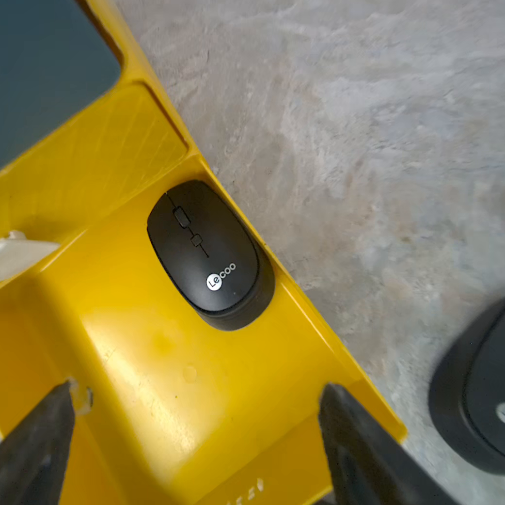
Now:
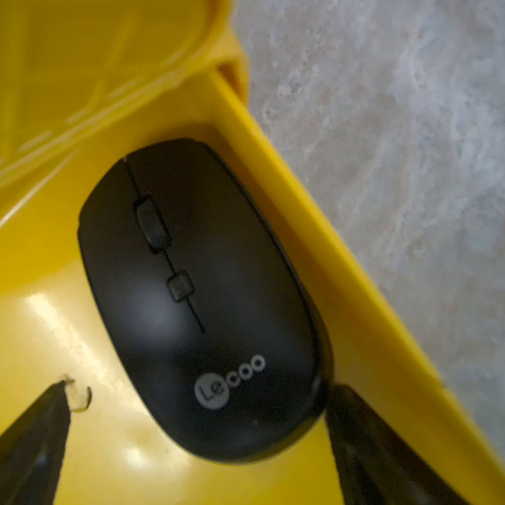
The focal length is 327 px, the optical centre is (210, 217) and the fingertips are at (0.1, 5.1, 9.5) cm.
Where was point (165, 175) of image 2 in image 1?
[185, 196]
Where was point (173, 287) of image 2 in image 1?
[193, 241]
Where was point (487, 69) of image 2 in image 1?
[322, 114]
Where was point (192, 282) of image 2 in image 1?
[201, 237]
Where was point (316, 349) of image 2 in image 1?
[257, 257]
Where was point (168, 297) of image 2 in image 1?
[192, 245]
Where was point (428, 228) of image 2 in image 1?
[311, 191]
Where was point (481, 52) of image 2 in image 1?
[318, 108]
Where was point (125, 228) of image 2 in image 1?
[170, 221]
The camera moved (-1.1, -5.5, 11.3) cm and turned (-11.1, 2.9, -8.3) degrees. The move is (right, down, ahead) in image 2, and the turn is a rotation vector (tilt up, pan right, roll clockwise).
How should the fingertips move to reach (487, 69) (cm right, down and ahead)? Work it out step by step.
Same point in image 1: (322, 114)
Lens distortion: small
With the camera's turn undone = (322, 114) rotated by (11.1, -2.9, 8.3) degrees = (331, 60)
Disparity in x = 331 − 487 = -156 px
Pixels from centre = 331 − 210 = 121 px
Depth = (focal length × move right − pixels from centre × move ahead) ÷ disparity = (327 × (-1.1) − 121 × 11.3) ÷ (-156) = (-359.7 − 1367.3) ÷ (-156) = -1727 ÷ (-156) = 11.1 cm
Right of the camera ≈ 9.5 cm
Down from the camera ≈ -4.7 cm
From the fingertips = (right, down, depth) − fingertips = (9.5, -4.7, 11.1) − (0.1, 5.1, 9.5) = (9.4, -9.8, 1.6) cm
Is that point where the fingertips would close? no
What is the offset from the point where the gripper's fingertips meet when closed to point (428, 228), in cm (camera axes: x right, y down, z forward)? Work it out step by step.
Same point in image 1: (311, 191)
Lens distortion: small
With the camera's turn undone = (311, 191) rotated by (11.1, -2.9, 8.3) degrees = (303, 141)
Disparity in x = 303 − 428 = -125 px
Pixels from centre = 303 − 210 = 93 px
Depth = (focal length × move right − pixels from centre × move ahead) ÷ disparity = (327 × (-1.1) − 93 × 11.3) ÷ (-125) = (-359.7 − 1050.9) ÷ (-125) = -1410.6 ÷ (-125) = 11.3 cm
Right of the camera = (x − centre x) × depth ÷ focal length = (428 − 210) × 11.3 ÷ 327 = 7.5 cm
Down from the camera = (y − centre y) × depth ÷ focal length = (228 − 217) × 11.3 ÷ 327 = 0.4 cm
From the fingertips = (right, down, depth) − fingertips = (7.5, 0.4, 11.3) − (0.1, 5.1, 9.5) = (7.4, -4.7, 1.8) cm
Is that point where the fingertips would close? no
